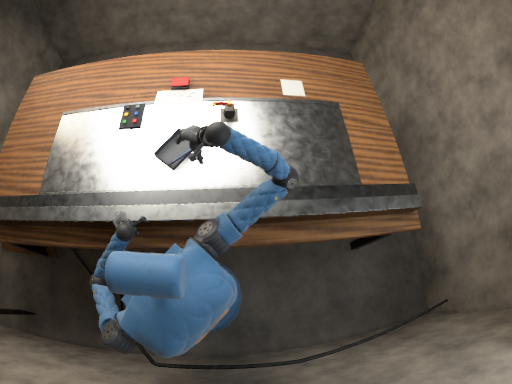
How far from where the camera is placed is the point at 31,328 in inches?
59.76

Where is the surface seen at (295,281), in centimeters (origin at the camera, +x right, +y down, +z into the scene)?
(32.7, 74.1, 202.8)

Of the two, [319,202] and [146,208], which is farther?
[319,202]

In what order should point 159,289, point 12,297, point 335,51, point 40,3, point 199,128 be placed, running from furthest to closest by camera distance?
point 335,51
point 40,3
point 12,297
point 199,128
point 159,289

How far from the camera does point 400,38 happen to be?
218.2 cm

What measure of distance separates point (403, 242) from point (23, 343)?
3549 mm

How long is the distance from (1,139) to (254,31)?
132.53 inches

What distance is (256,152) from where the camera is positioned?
748 millimetres

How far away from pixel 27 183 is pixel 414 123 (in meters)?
3.346

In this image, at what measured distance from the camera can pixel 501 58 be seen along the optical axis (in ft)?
3.482

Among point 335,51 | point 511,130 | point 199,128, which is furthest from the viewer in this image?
point 335,51

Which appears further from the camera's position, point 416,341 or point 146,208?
point 416,341

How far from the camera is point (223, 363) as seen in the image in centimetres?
150.6

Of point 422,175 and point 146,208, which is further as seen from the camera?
point 422,175

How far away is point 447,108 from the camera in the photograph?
1.746 meters

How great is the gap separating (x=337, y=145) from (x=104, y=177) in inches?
55.78

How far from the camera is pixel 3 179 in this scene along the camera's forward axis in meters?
1.198

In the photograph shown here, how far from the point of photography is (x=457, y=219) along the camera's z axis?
1720 millimetres

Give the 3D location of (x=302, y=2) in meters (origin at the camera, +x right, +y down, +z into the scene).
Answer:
(0.576, -2.346, 2.552)

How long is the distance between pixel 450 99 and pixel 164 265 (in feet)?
7.943

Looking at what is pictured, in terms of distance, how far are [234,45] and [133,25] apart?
1.398m

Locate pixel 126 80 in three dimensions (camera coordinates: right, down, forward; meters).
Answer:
(-0.947, -0.815, 1.597)

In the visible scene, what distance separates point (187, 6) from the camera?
2.488m
